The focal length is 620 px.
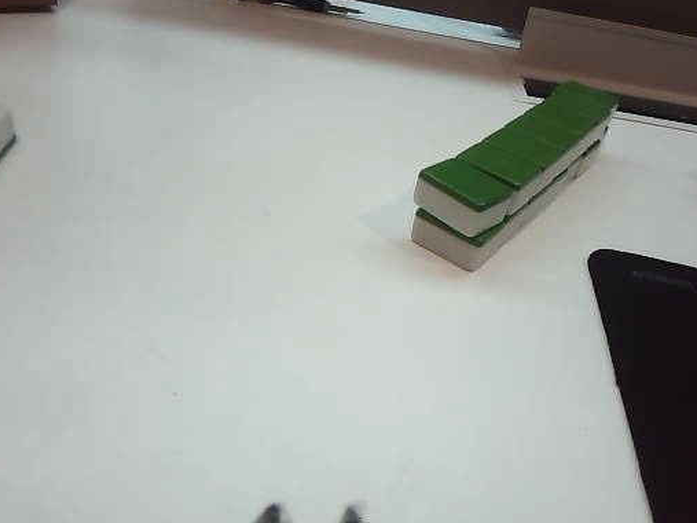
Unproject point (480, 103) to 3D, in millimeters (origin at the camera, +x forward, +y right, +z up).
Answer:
(554, 117, 139)

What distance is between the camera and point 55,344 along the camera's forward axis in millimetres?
268

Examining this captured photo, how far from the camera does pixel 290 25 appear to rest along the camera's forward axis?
64.8 centimetres

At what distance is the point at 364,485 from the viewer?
9.15 inches

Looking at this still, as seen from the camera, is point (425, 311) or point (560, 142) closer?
point (425, 311)

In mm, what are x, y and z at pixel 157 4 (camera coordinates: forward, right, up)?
(635, -188, 252)

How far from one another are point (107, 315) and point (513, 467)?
0.189m

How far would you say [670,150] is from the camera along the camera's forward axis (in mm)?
534

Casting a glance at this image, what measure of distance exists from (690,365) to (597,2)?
1.553 ft

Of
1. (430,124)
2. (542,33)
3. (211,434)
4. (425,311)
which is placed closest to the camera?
(211,434)

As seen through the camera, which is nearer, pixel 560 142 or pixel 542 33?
pixel 560 142

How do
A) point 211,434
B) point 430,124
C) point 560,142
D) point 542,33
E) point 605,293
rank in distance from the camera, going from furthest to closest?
point 542,33
point 430,124
point 560,142
point 605,293
point 211,434

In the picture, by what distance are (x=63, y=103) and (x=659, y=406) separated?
0.413m

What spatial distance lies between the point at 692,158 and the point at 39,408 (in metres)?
0.519

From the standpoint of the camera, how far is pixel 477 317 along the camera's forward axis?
12.62 inches

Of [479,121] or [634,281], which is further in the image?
[479,121]

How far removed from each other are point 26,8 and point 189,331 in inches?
17.35

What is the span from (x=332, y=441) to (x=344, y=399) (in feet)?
0.072

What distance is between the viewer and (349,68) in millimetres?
579

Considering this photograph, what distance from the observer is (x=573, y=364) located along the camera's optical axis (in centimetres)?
30.2

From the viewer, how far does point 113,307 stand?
0.291 m

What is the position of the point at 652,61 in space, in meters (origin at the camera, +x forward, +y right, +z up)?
(0.642, 0.312, 0.205)

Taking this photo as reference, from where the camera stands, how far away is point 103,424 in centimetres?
23.9
